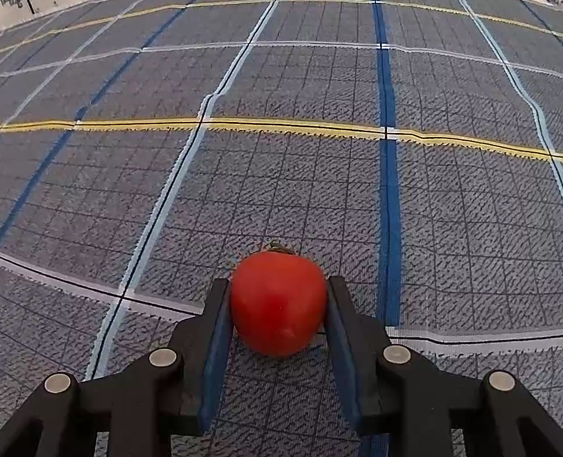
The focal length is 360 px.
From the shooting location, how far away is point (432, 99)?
0.641 ft

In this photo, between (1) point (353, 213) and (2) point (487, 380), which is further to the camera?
(1) point (353, 213)

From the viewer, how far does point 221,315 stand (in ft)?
0.330

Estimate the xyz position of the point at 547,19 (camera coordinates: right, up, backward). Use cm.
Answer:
(32.2, 24.0, -28.3)

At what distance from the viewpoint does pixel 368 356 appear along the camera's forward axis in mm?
84

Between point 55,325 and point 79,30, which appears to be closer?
point 55,325

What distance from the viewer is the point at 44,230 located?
0.164 m

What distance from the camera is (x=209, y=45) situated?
26.3cm

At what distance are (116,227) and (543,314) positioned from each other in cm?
19.5

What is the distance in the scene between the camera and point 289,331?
10.5cm

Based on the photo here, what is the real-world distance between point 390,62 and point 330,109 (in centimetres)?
7.4

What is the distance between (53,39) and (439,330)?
527mm

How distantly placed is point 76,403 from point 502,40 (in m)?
0.370

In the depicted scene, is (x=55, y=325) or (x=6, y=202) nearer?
(x=55, y=325)

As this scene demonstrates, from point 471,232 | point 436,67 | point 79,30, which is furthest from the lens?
point 79,30

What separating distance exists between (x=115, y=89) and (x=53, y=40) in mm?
252

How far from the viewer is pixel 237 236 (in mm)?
151

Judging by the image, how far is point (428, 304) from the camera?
0.409ft

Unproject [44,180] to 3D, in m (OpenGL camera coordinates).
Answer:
(-0.149, 0.027, -0.187)

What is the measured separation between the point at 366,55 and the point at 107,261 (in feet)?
0.707

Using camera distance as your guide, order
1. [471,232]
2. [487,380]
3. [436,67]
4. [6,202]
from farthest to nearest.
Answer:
[436,67] → [6,202] → [471,232] → [487,380]

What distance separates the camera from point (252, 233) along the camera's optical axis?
15.1 cm

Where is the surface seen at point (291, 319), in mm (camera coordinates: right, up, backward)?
(3, -27, -104)
